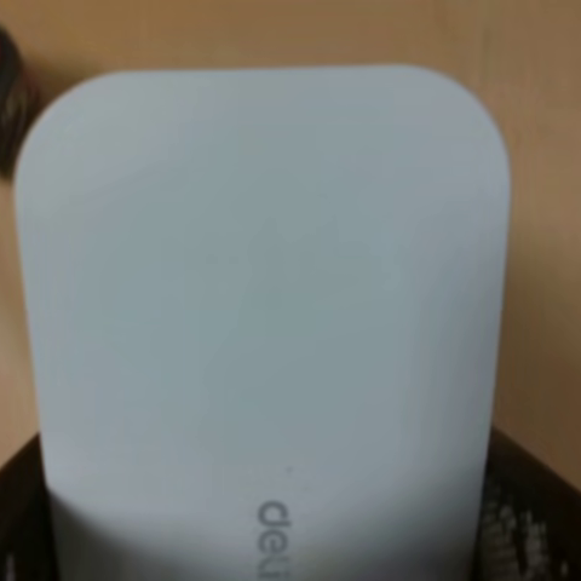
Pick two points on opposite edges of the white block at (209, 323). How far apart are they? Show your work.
True size ≈ 6.1 cm
Opposite edges: (28, 323), (499, 323)
Apparent size = 499 - 28 = 471 px
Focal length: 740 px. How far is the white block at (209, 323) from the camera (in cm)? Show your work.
Distance = focal length * true size / apparent size = 740 * 6.1 / 471 = 9.6 cm
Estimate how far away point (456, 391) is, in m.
0.099
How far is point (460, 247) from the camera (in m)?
0.093
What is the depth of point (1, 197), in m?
0.303
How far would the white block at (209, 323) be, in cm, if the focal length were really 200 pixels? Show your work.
Distance = focal length * true size / apparent size = 200 * 6.1 / 471 = 2.6 cm
